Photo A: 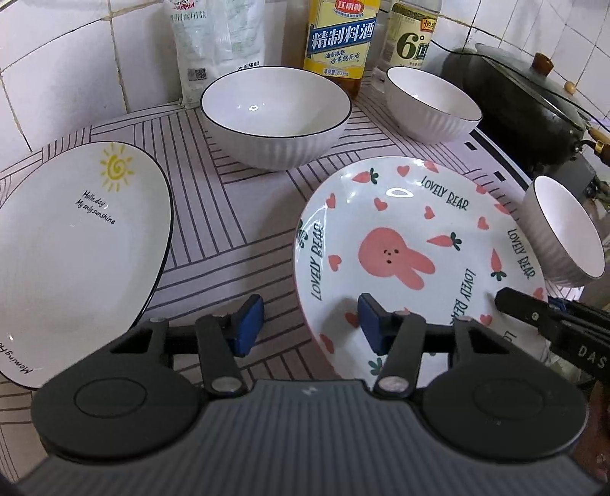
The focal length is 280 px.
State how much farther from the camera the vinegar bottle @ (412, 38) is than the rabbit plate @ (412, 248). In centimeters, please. 7.3 centimeters.
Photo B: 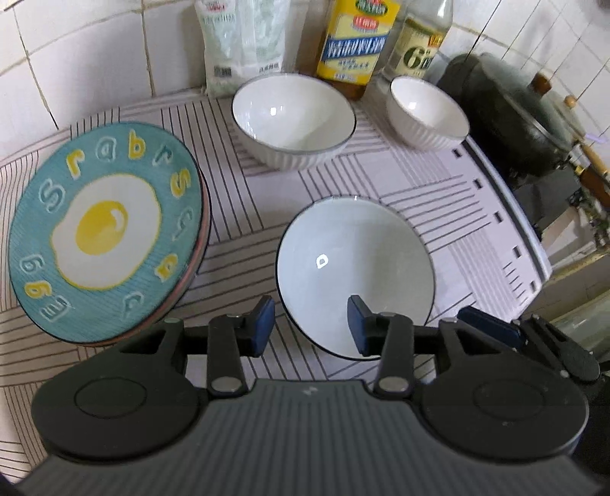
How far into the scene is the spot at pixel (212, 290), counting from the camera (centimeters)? 22.3 centimeters.
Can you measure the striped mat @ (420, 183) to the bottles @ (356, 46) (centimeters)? 18.6 centimeters.
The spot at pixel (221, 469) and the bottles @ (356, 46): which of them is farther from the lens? The bottles @ (356, 46).
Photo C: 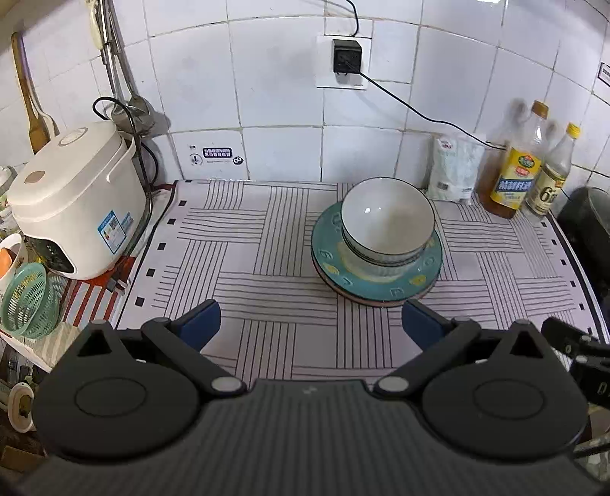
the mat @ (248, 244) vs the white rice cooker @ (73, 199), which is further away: The mat.
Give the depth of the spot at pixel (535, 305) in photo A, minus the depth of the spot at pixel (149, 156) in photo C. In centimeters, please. -39.3 centimeters.
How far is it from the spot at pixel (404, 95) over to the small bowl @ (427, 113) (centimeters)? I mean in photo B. 4.5 centimeters.
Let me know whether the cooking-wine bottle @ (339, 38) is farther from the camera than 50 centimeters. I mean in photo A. Nope.
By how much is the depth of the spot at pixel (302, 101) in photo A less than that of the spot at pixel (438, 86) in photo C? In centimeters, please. 16.3 centimeters.
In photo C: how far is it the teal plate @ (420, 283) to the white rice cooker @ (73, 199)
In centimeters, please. 51.9 centimeters.
